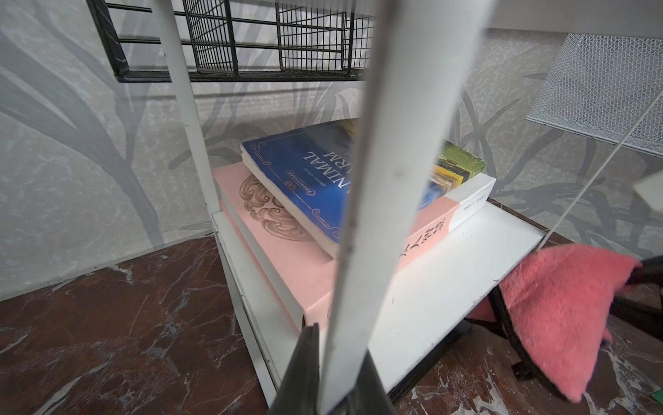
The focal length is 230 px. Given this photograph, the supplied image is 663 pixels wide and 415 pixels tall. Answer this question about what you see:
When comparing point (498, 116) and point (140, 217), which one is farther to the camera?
point (498, 116)

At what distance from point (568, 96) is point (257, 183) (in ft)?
2.19

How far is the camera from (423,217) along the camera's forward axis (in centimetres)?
19.9

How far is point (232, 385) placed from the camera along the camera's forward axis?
0.890 ft

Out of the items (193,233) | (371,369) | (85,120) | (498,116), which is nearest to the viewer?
(371,369)

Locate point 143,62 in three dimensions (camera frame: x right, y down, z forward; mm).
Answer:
(-256, -186, 317)

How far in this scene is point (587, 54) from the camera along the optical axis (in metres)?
0.47

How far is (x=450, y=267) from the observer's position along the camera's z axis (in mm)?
207

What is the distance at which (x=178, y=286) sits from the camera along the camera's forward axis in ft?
1.19

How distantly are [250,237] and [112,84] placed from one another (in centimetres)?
32.2

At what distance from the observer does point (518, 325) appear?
22.8 centimetres

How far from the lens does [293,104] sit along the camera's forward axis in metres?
0.47

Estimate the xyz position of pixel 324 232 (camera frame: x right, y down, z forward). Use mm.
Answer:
(-4, 15, 147)

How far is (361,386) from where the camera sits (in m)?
0.06

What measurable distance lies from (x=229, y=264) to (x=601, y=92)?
736mm

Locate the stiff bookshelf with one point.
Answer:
(401,161)

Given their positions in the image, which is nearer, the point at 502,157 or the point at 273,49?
the point at 273,49

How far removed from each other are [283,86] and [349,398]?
1.544 ft
